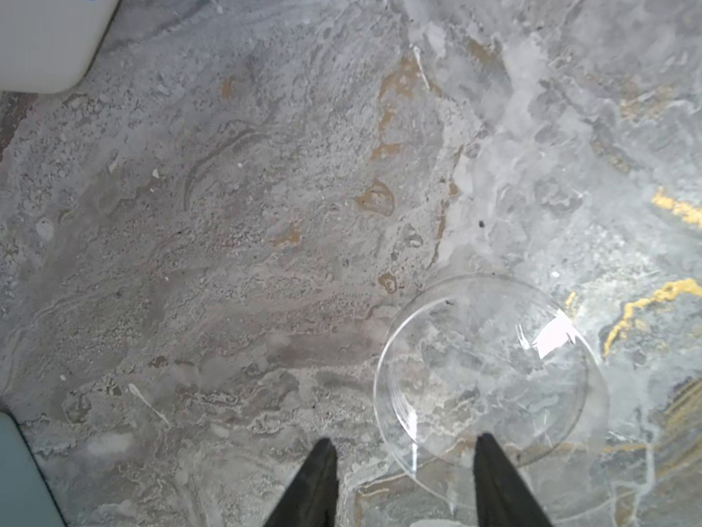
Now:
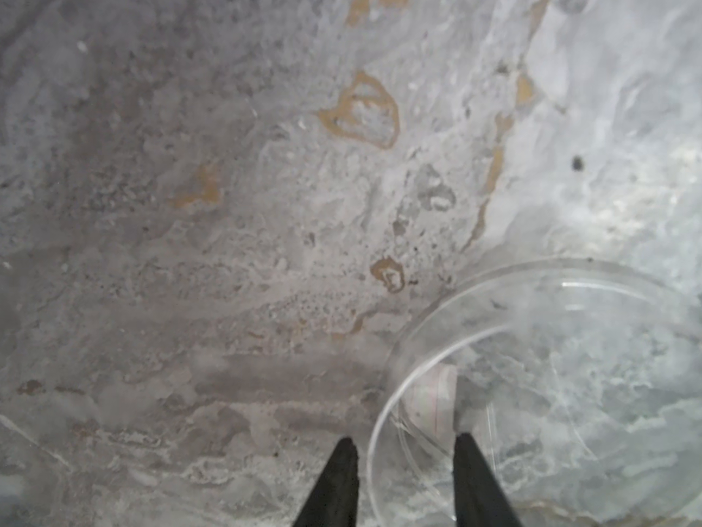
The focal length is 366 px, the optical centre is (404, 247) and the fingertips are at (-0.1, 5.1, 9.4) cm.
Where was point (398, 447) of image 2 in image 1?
[391, 398]
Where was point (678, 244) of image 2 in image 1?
[536, 265]
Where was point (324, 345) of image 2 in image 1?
[350, 327]
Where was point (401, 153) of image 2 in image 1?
[395, 218]
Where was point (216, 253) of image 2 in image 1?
[293, 271]
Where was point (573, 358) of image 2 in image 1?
[491, 331]
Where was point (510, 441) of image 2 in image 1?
[460, 389]
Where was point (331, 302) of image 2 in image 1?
[355, 299]
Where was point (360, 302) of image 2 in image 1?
[372, 299]
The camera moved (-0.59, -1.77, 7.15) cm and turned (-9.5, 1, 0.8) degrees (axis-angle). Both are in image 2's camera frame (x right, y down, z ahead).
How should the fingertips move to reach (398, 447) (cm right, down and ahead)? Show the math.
Same point in image 1: (391, 398)
Lens distortion: small
With the camera's turn undone = (391, 398) rotated by (9.5, -1, -0.8) degrees = (387, 331)
Disparity in y = 331 - 447 = -116 px
Pixels from centre = 331 - 247 = 84 px
Depth = (focal length * move down - pixels from centre * move ahead) / disparity = (366 * (-1.77) - 84 * 7.15) / (-116) = (-647.82 - 600.6) / (-116) = -1248.42 / (-116) = 10.8 cm
Right of the camera ≈ -0.2 cm
Down from the camera ≈ 5.5 cm
From the fingertips = (right, down, depth) - fingertips = (-0.2, 5.5, 10.8) - (-0.1, 5.1, 9.4) = (-0.1, 0.4, 1.4) cm
Would the fingertips close on that exact spot? maybe
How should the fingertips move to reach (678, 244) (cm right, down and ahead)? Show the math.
Same point in image 1: (536, 265)
Lens distortion: small
With the camera's turn undone = (536, 265) rotated by (9.5, -1, -0.8) degrees = (529, 202)
Disparity in x = 529 - 678 = -149 px
Pixels from centre = 529 - 404 = 125 px
Depth = (focal length * move right - pixels from centre * move ahead) / disparity = (366 * (-0.59) - 125 * 7.15) / (-149) = (-215.94 - 893.75) / (-149) = -1109.69 / (-149) = 7.4 cm
Right of the camera = (x - centre x) * depth / focal length = (678 - 404) * 7.4 / 366 = 5.5 cm
Down from the camera = (y - centre y) * depth / focal length = (244 - 247) * 7.4 / 366 = -0.1 cm
From the fingertips = (right, down, depth) - fingertips = (5.5, -0.1, 7.4) - (-0.1, 5.1, 9.4) = (5.6, -5.2, -2.0) cm
Would the fingertips close on that exact spot? no
